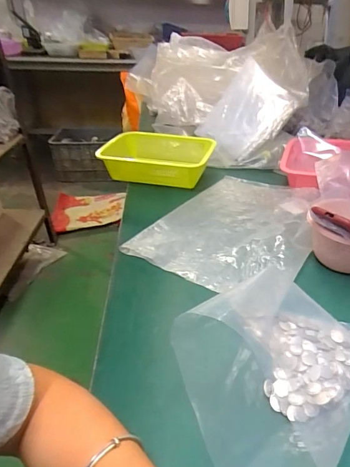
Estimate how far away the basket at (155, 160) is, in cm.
92.2
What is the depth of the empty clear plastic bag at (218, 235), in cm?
72.6
